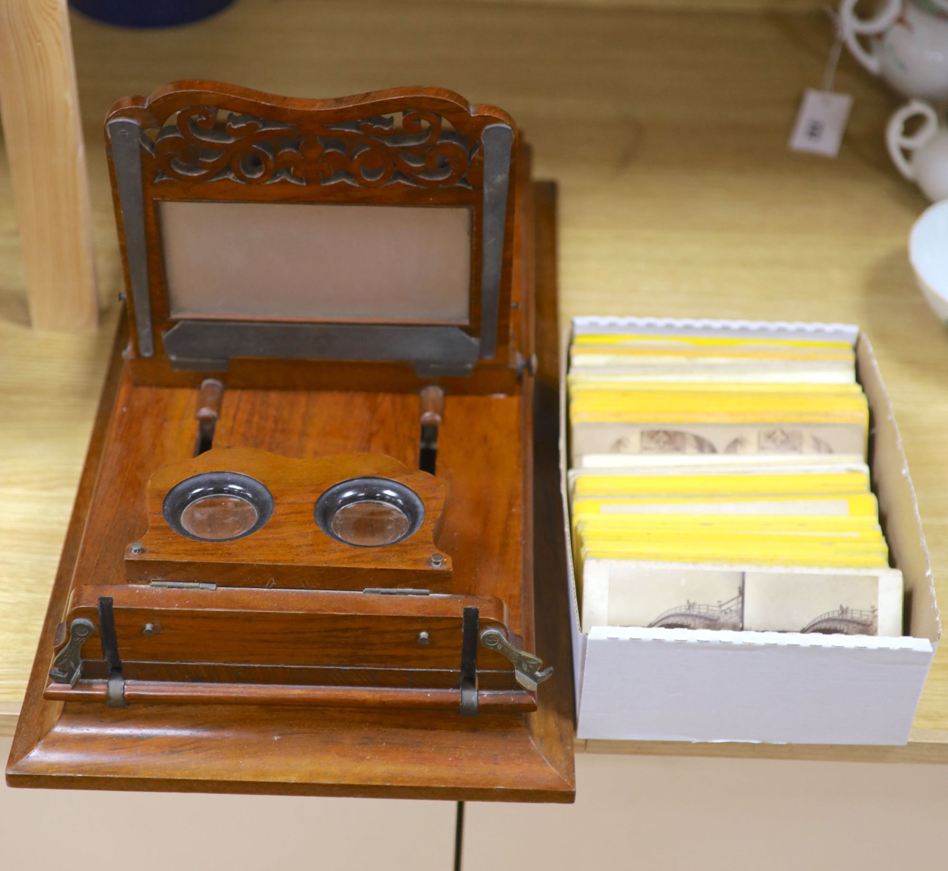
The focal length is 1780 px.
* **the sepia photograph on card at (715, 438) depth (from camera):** 1.083 m
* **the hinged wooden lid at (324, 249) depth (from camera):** 1.048 m
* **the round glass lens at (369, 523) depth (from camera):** 0.978 m
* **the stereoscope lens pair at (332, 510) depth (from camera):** 0.986 m
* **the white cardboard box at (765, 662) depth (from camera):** 0.955 m
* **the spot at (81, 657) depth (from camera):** 0.957 m
